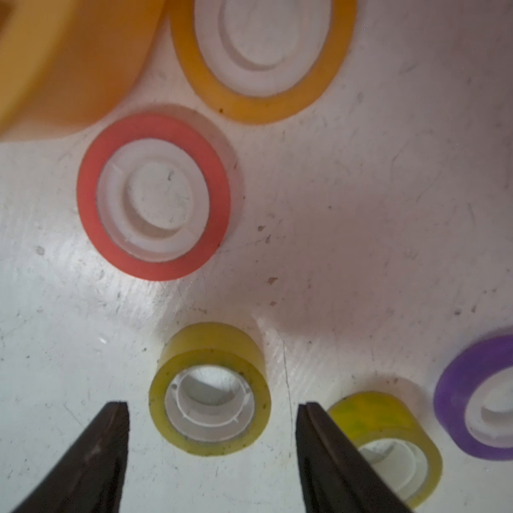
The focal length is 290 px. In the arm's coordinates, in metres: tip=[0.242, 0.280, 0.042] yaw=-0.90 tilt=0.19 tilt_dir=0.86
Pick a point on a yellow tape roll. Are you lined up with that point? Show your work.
Yellow tape roll: pixel (213, 419)
Spot straight below the gripper: (226, 357)
Offset right in the image ≈ -0.005 m
Offset up in the image ≈ -0.023 m
Image right, in the arm's axes = (cos(yaw), sin(yaw)) = (cos(-0.90), sin(-0.90)) = (0.622, -0.783)
Image up, in the arm's axes = (-sin(yaw), cos(yaw)) = (0.783, 0.622)
Move = offset right · image right + offset up · image up = -0.005 · (0.622, -0.783) + (-0.023) · (0.783, 0.622) = (-0.021, -0.010) m
Goal = tip + move = (0.242, 0.280) + (-0.021, -0.010) = (0.221, 0.270) m
Distance to move = √((-0.021)² + (-0.010)²) = 0.023 m
Lined up (within 0.02 m)? 0.023 ≥ 0.02, so no
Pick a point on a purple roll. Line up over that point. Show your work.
Purple roll: pixel (512, 392)
Spot straight below the gripper: (226, 357)
Offset right in the image ≈ 0.128 m
Offset up in the image ≈ -0.014 m
Image right, in the arm's axes = (cos(yaw), sin(yaw)) = (cos(-0.90), sin(-0.90)) = (0.622, -0.783)
Image up, in the arm's axes = (-sin(yaw), cos(yaw)) = (0.783, 0.622)
Move = offset right · image right + offset up · image up = 0.128 · (0.622, -0.783) + (-0.014) · (0.783, 0.622) = (0.069, -0.109) m
Goal = tip + move = (0.242, 0.280) + (0.069, -0.109) = (0.311, 0.171) m
Distance to move = √(0.069² + (-0.109)²) = 0.129 m
Lined up already (within 0.02 m)? 0.129 ≥ 0.02, so no
